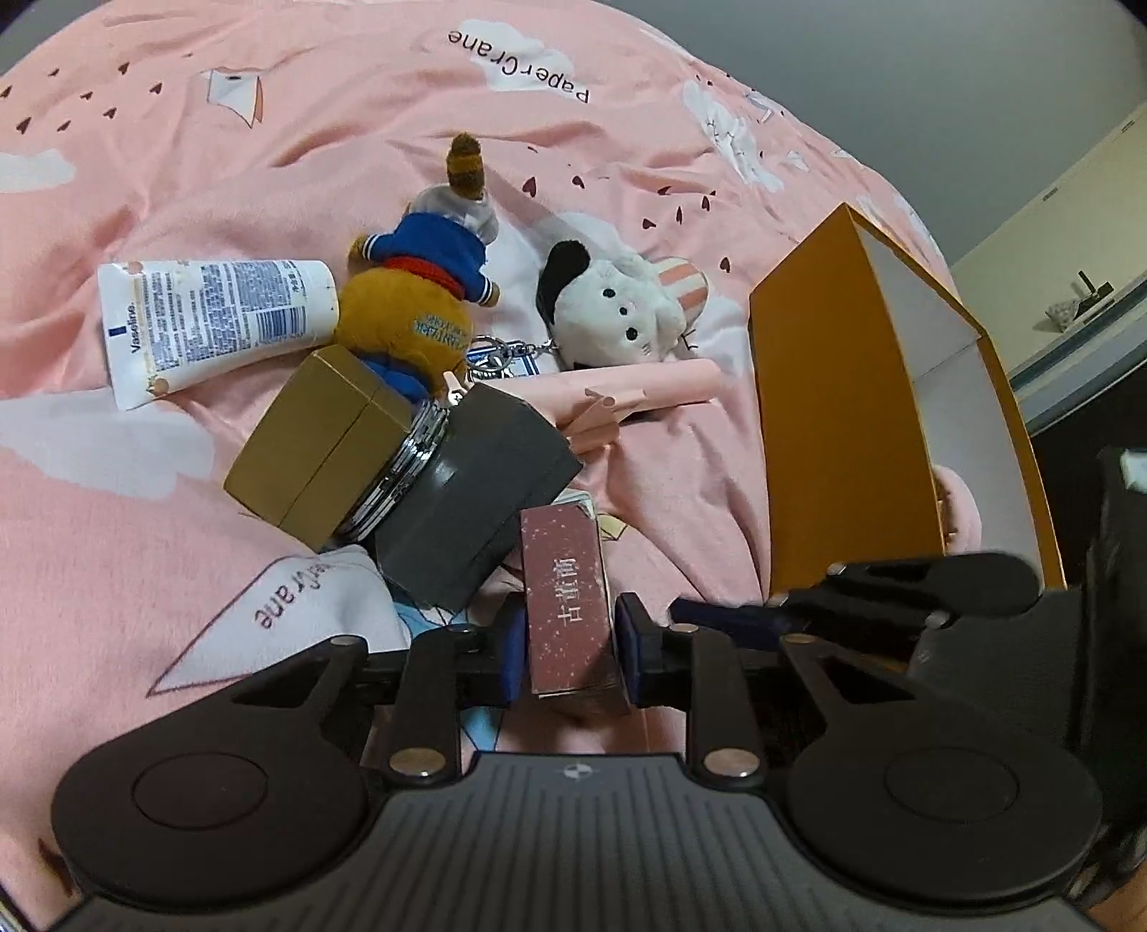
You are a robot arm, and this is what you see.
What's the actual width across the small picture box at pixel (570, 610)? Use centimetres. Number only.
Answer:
2
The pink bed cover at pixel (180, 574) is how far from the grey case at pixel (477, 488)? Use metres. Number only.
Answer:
0.10
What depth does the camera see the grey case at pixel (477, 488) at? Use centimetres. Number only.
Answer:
17
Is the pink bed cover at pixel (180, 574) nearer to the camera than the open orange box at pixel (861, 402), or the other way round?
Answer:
pink bed cover
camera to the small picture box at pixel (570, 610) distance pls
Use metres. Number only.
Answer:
0.14
